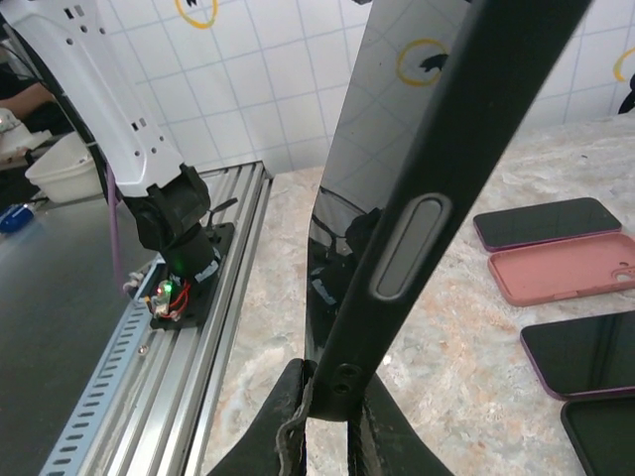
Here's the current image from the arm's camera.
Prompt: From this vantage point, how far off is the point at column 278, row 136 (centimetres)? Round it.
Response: 74 cm.

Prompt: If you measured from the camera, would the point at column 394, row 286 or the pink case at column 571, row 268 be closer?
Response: The point at column 394, row 286.

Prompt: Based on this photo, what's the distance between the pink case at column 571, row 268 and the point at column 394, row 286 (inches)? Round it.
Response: 17 in.

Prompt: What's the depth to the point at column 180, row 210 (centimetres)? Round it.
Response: 44 cm.

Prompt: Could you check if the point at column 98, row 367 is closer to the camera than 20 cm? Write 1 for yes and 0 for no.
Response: 0

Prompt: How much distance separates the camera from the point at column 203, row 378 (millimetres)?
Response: 396 mm.

